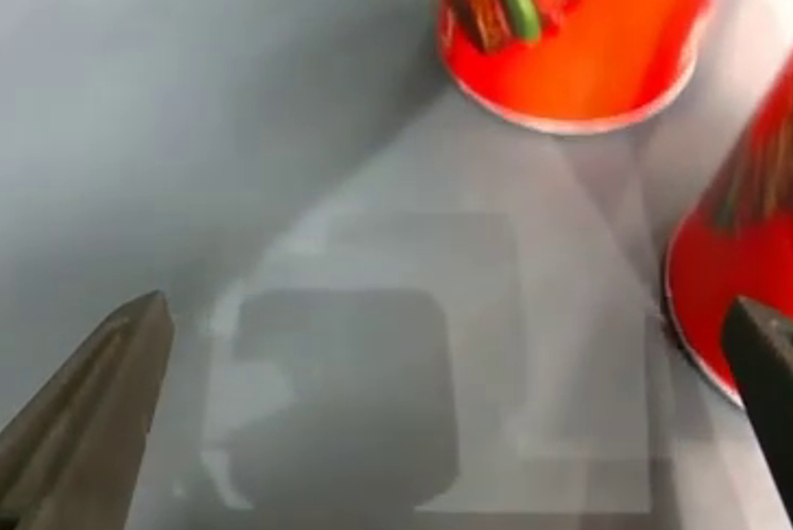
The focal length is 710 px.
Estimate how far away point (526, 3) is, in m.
0.145
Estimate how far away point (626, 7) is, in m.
0.143
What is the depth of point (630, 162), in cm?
16.4
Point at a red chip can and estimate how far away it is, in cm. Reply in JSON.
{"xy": [569, 22], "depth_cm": 14.6}
